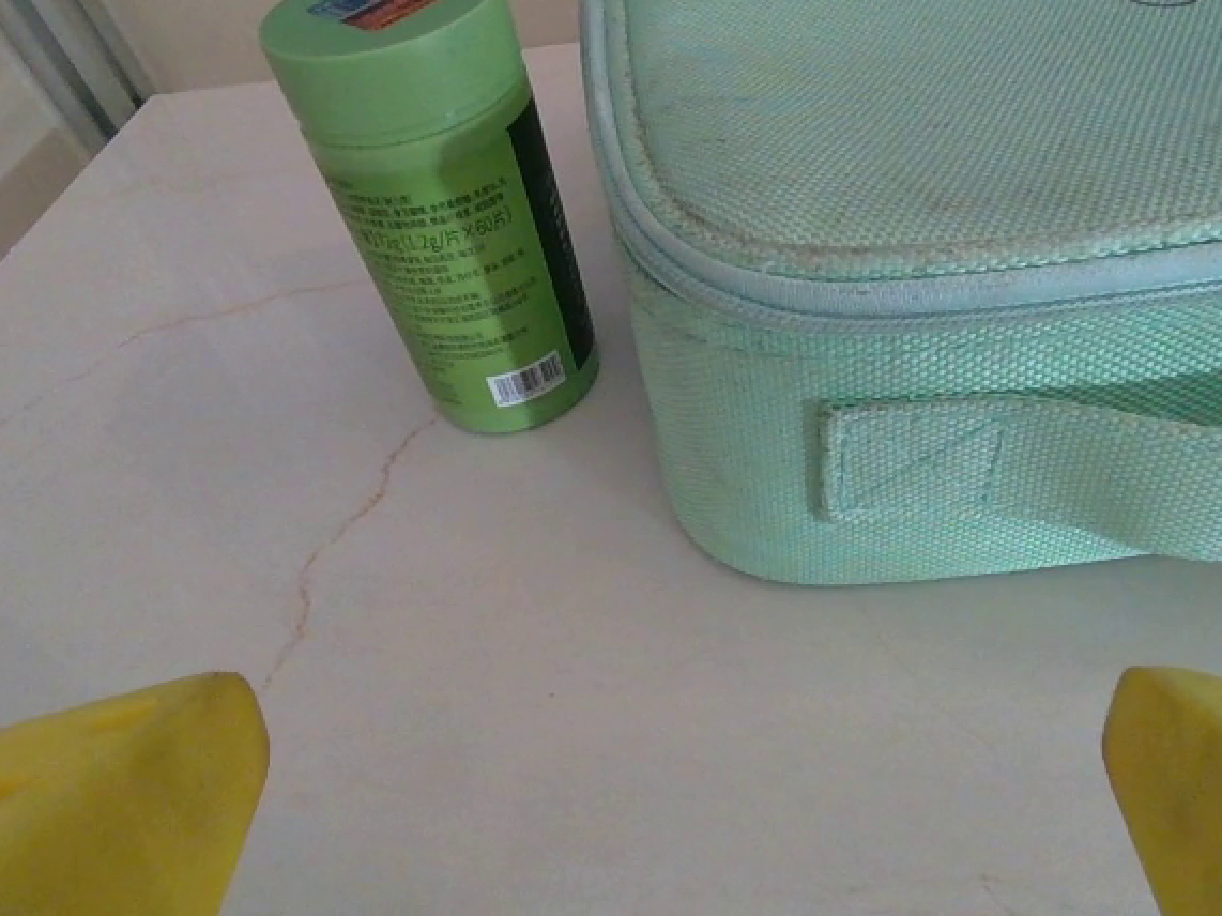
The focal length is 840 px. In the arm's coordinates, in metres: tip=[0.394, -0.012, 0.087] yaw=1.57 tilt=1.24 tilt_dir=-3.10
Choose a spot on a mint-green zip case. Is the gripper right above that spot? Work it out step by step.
Mint-green zip case: at (976, 168)
Spot straight below the gripper: (728, 900)
Error right in the picture ≈ 0.050 m
Error up in the picture ≈ 0.079 m
Picture right, in the arm's axes = (cos(yaw), sin(yaw)) = (cos(1.57), sin(1.57)) = (0.001, 1.000)
Picture up, in the arm's axes = (-sin(yaw), cos(yaw)) = (-1.000, 0.001)
Move = error right · picture right + error up · picture up = 0.050 · (0.001, 1.000) + 0.079 · (-1.000, 0.001) = (-0.079, 0.050) m
Goal = tip + move = (0.394, -0.012) + (-0.079, 0.050) = (0.315, 0.038) m
Distance to move = √((-0.079)² + 0.050²) = 0.093 m
Lined up (within 0.02 m)? 0.093 ≥ 0.02, so no
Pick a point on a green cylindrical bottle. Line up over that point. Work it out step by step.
Green cylindrical bottle: at (396, 58)
Spot straight below the gripper: (728, 900)
Error right in the picture ≈ -0.048 m
Error up in the picture ≈ 0.112 m
Picture right, in the arm's axes = (cos(yaw), sin(yaw)) = (cos(1.57), sin(1.57)) = (0.001, 1.000)
Picture up, in the arm's axes = (-sin(yaw), cos(yaw)) = (-1.000, 0.001)
Move = error right · picture right + error up · picture up = -0.048 · (0.001, 1.000) + 0.112 · (-1.000, 0.001) = (-0.112, -0.048) m
Goal = tip + move = (0.394, -0.012) + (-0.112, -0.048) = (0.282, -0.060) m
Distance to move = √((-0.112)² + (-0.048)²) = 0.122 m
Already lined up (within 0.02 m)? 0.122 ≥ 0.02, so no
